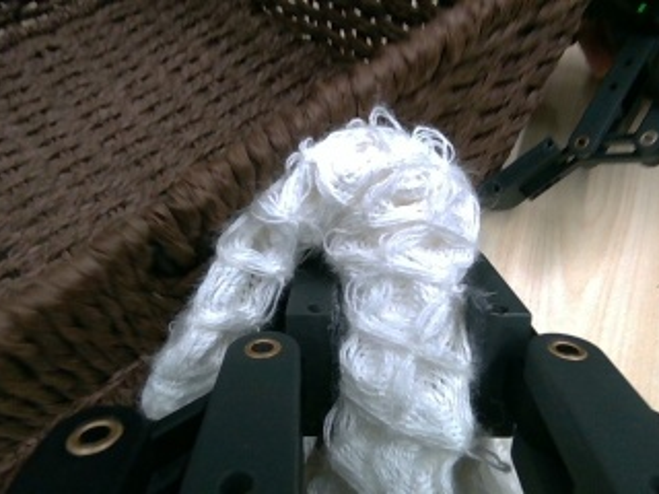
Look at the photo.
The white knitted cloth at pixel (396, 299) to the spot at pixel (427, 89), how far?
=> Approximately 4.7 centimetres.
In the actual world, the spot at pixel (246, 379) is how far from the spot at pixel (478, 163)?
=> Approximately 13.9 centimetres.
Can you measure the spot at pixel (198, 256) to the spot at pixel (33, 385)?
=> Approximately 2.9 centimetres.
Range to the white knitted cloth at pixel (396, 299)?
=> Approximately 7.6 centimetres.
Is the spot at pixel (478, 163) nearer to the camera than the spot at pixel (552, 402), or the other way round?
=> The spot at pixel (552, 402).
Tell me the distance from the camera to the spot at pixel (324, 114).
=> Approximately 7.5 centimetres.
Let me know the depth of the spot at pixel (427, 89).
=> Approximately 9.4 centimetres.
